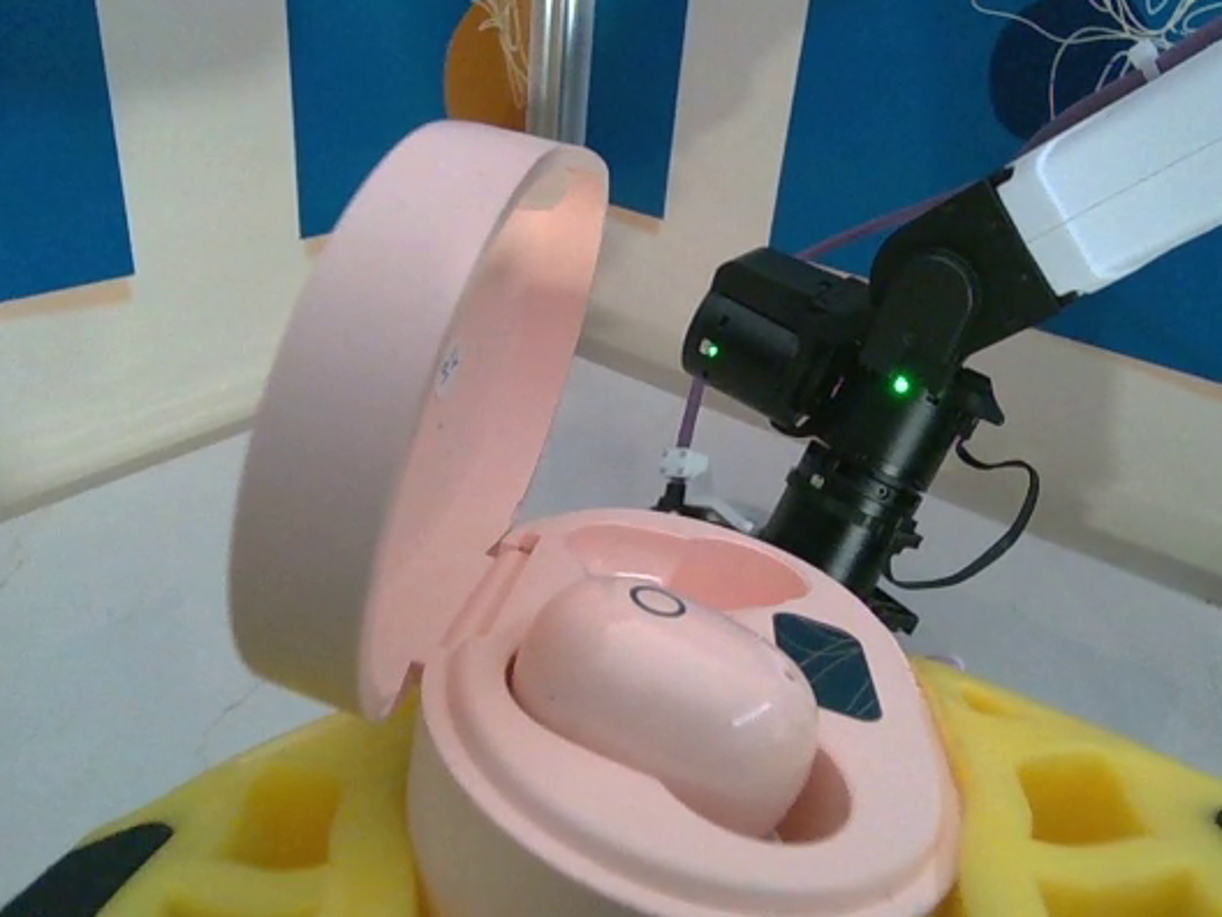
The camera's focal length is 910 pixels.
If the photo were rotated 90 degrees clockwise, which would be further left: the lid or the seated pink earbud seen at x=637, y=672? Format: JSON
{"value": "the seated pink earbud"}
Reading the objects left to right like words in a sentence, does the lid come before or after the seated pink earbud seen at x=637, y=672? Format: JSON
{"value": "before"}
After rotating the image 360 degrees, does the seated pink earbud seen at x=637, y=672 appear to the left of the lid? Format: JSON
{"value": "no"}
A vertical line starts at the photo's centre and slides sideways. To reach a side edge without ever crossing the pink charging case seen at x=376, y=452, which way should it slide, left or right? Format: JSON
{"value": "right"}
